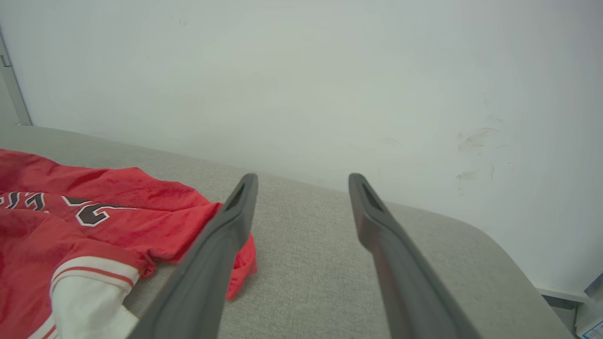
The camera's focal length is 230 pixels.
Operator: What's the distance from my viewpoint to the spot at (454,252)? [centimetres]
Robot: Maybe 33.9 cm.
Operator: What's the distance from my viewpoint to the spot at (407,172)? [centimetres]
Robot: Maybe 59.4 cm.
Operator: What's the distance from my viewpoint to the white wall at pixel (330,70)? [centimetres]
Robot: Maybe 53.1 cm.
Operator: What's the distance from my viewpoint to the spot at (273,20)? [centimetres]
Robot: Maybe 51.0 cm.
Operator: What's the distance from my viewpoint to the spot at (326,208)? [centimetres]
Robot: Maybe 37.9 cm.
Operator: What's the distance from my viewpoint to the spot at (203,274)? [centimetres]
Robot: Maybe 6.5 cm.
